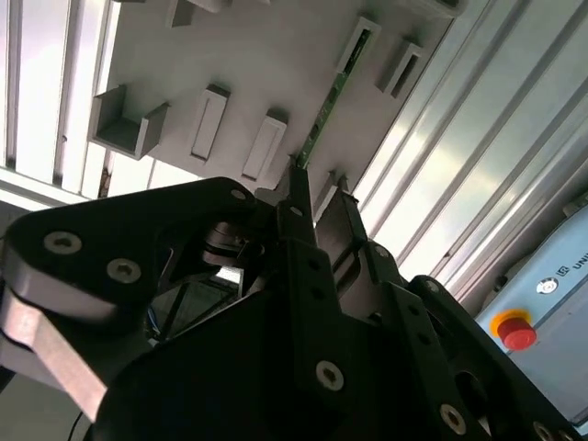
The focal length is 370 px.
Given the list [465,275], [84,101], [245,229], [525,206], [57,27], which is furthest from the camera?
[465,275]

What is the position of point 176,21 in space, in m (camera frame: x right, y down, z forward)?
(-0.071, -0.120, 0.221)

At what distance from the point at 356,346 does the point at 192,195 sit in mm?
60

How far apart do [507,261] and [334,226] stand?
27.7 centimetres

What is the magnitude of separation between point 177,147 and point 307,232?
214 mm

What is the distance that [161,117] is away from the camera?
272 millimetres

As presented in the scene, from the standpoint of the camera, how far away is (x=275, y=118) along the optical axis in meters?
0.272

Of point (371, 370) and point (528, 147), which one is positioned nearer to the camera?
point (371, 370)

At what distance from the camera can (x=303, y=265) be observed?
0.090 m

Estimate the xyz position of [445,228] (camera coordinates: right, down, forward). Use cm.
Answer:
(14.0, 1.0, 33.3)

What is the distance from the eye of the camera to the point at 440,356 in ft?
0.272

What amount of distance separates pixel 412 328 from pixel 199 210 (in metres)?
0.062

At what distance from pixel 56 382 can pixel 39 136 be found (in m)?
0.295

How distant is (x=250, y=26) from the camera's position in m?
0.247

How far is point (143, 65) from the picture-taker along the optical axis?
263 mm

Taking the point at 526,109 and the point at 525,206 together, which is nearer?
the point at 526,109

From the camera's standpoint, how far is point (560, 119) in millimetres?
279

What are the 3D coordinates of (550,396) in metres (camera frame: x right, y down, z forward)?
(0.288, 0.199, 0.402)

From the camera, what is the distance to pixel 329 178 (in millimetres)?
297

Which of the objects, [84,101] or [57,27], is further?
[84,101]

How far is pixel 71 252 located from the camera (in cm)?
7.0

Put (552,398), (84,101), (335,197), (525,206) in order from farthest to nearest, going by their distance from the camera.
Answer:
(552,398)
(525,206)
(84,101)
(335,197)
